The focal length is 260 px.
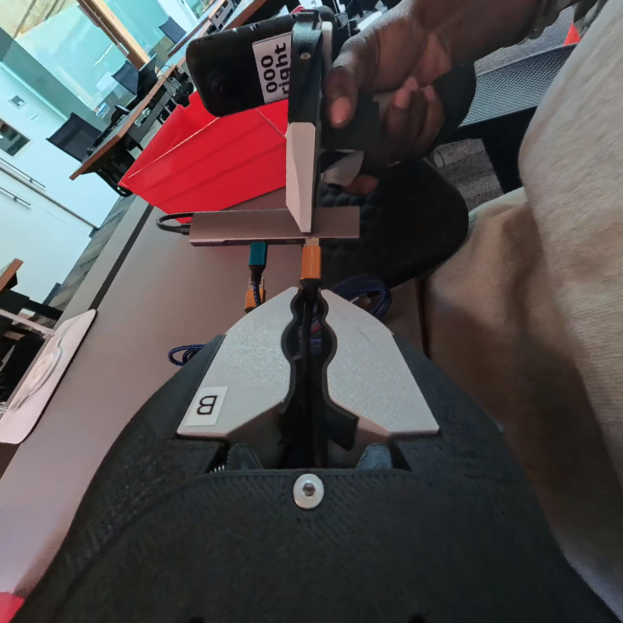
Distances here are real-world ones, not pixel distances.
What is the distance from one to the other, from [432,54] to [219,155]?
9.23 inches

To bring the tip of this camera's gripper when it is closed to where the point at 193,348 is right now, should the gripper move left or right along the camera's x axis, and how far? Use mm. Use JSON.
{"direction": "left", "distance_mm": 99}

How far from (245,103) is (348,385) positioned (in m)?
0.242

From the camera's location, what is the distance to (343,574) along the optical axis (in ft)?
0.130

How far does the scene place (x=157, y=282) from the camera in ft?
1.351

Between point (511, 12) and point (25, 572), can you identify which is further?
point (25, 572)

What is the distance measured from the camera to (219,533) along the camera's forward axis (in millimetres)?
44

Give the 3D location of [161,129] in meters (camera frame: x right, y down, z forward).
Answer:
(-0.258, -0.314, 0.451)

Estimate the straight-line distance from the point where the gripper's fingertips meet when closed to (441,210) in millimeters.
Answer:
117

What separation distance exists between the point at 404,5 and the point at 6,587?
0.580 m

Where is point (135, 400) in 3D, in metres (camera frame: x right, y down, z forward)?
(-0.194, 0.098, 0.288)

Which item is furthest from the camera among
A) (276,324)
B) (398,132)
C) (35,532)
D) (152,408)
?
(35,532)

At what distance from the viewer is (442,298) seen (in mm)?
165

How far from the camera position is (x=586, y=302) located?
86 mm

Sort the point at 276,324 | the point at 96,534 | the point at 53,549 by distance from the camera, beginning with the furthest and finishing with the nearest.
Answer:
the point at 53,549 → the point at 276,324 → the point at 96,534

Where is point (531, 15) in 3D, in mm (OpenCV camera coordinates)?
(153, -206, 182)

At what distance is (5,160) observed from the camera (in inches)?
139.27

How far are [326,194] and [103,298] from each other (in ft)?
1.633

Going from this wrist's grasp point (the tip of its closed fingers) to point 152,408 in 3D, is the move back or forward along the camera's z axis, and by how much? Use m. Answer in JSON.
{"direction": "back", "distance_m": 0.083}

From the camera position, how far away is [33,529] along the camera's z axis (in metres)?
0.270

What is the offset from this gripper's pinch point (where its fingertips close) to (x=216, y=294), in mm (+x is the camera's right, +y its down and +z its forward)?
(-111, -16, 152)

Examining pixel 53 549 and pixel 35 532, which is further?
pixel 35 532

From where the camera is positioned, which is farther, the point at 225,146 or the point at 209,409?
the point at 225,146

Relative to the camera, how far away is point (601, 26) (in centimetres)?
10.0

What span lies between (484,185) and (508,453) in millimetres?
1283

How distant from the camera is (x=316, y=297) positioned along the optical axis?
13.5cm

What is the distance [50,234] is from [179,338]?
5.204 metres
